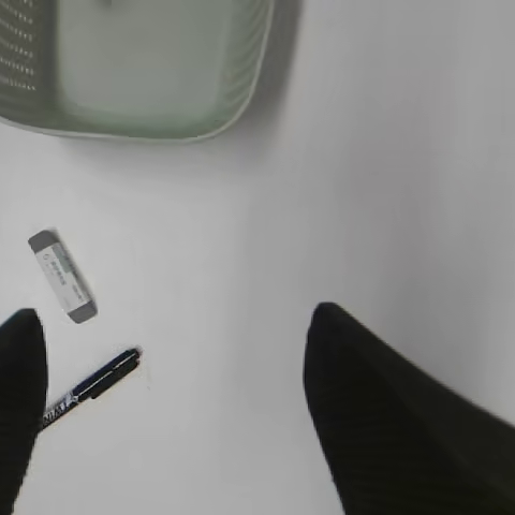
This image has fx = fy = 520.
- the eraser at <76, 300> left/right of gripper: left
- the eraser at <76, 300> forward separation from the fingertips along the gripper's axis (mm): 194
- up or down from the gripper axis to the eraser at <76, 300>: down
